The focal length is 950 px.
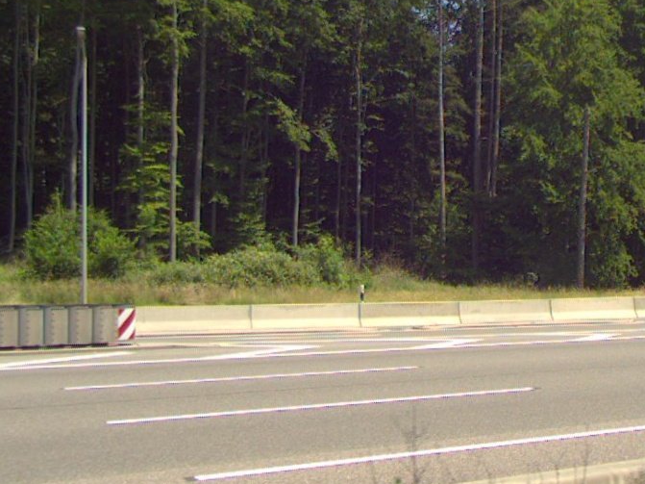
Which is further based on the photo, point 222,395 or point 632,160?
point 632,160

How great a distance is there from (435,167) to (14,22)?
103ft

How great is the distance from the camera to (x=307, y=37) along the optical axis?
6735cm

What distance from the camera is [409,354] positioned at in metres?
17.7

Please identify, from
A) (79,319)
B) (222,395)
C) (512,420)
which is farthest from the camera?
(79,319)

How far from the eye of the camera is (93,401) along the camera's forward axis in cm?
1221

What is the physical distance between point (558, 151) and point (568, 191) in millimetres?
2708

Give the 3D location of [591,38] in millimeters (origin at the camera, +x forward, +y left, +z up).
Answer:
(55422, -16221, 11799)

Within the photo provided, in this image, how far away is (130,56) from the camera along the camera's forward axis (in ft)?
257

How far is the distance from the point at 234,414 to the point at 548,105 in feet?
167

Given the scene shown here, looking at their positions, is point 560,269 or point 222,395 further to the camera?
point 560,269

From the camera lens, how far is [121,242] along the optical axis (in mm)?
44164

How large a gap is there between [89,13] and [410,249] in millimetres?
29165

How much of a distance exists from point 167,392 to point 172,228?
52.5 meters

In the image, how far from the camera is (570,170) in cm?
5544

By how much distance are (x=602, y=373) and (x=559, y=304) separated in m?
19.2

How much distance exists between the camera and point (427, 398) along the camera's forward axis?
463 inches

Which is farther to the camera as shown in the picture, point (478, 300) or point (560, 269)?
point (560, 269)

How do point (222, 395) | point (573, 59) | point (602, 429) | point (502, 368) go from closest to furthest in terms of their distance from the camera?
point (602, 429)
point (222, 395)
point (502, 368)
point (573, 59)

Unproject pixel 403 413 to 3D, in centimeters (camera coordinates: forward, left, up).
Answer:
(1059, -93, -184)

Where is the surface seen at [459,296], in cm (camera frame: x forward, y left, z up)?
(3187, -472, -180)

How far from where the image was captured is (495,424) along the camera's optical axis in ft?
31.8

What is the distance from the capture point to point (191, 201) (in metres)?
66.3
